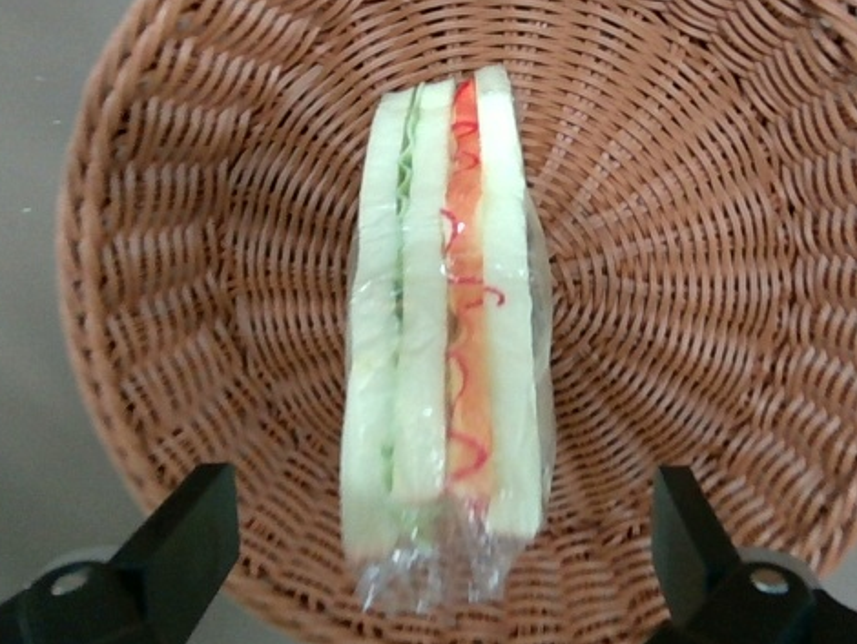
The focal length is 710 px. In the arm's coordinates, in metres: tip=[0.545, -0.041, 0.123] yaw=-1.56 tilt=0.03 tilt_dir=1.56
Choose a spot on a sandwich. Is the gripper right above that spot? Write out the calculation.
Sandwich: at (447, 353)
Spot straight below the gripper: (450, 473)
Error right in the image ≈ -0.003 m
Error up in the image ≈ 0.022 m
Image right, in the arm's axes = (cos(yaw), sin(yaw)) = (cos(-1.56), sin(-1.56)) = (0.011, -1.000)
Image up, in the arm's axes = (-sin(yaw), cos(yaw)) = (1.000, 0.011)
Move = error right × image right + error up × image up = -0.003 × (0.011, -1.000) + 0.022 × (1.000, 0.011) = (0.022, 0.003) m
Goal = tip + move = (0.545, -0.041) + (0.022, 0.003) = (0.567, -0.038) m
Length of the move = √(0.022² + 0.003²) = 0.022 m
Lined up (within 0.02 m)? 0.022 ≥ 0.02, so no
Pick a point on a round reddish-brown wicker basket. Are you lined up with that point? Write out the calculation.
Round reddish-brown wicker basket: at (755, 168)
Spot straight below the gripper: (450, 473)
Error right in the image ≈ 0.103 m
Error up in the image ≈ 0.064 m
Image right, in the arm's axes = (cos(yaw), sin(yaw)) = (cos(-1.56), sin(-1.56)) = (0.011, -1.000)
Image up, in the arm's axes = (-sin(yaw), cos(yaw)) = (1.000, 0.011)
Move = error right × image right + error up × image up = 0.103 × (0.011, -1.000) + 0.064 × (1.000, 0.011) = (0.065, -0.102) m
Goal = tip + move = (0.545, -0.041) + (0.065, -0.102) = (0.610, -0.143) m
Length of the move = √(0.065² + (-0.102)²) = 0.121 m
Lined up (within 0.02 m)? 0.121 ≥ 0.02, so no
